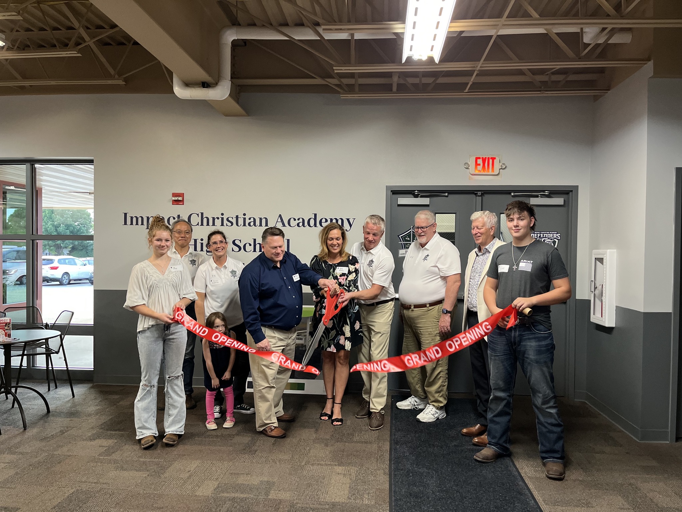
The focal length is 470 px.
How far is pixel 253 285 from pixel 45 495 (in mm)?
1817

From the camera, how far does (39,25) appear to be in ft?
15.6

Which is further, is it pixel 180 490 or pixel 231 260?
pixel 231 260

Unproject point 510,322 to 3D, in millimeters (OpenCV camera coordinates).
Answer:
(1091, 430, 3008)

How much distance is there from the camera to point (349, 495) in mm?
2826

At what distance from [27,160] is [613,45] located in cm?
635

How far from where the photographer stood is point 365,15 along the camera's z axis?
432 cm

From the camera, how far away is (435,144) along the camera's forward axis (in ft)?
16.3

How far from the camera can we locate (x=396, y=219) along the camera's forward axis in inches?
198

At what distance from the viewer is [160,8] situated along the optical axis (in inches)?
125

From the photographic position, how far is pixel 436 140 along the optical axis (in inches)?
195

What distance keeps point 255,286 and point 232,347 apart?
569 millimetres

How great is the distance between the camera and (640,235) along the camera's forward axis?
3.84 meters

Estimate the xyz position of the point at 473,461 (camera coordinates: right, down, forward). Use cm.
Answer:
(94, 145, 330)

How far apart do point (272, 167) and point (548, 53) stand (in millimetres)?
3120

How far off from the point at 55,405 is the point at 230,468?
2.37 meters

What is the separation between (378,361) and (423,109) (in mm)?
2804

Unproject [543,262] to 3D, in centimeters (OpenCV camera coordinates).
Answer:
(132, 4, 305)

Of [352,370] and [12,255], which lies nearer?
[352,370]

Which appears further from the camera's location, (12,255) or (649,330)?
(12,255)

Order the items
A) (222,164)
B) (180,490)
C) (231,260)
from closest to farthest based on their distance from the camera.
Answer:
(180,490)
(231,260)
(222,164)

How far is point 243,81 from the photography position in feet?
15.7

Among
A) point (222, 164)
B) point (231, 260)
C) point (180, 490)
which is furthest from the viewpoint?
point (222, 164)
